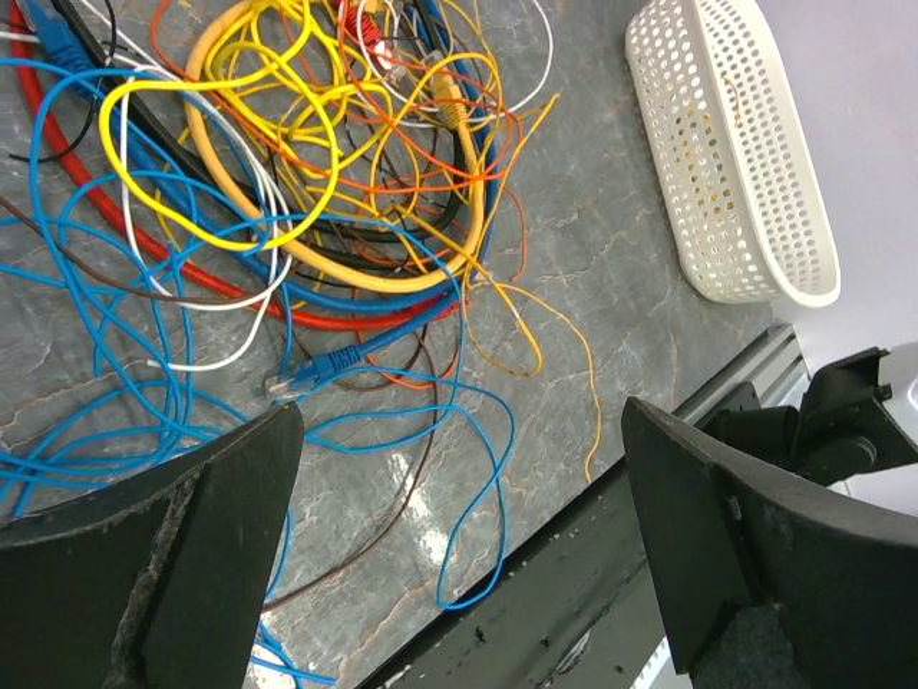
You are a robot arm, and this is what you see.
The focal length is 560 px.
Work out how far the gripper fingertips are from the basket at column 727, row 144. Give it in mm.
approximately 437 millimetres

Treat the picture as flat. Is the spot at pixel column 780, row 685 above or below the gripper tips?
below

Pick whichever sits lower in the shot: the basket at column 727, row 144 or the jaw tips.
the jaw tips

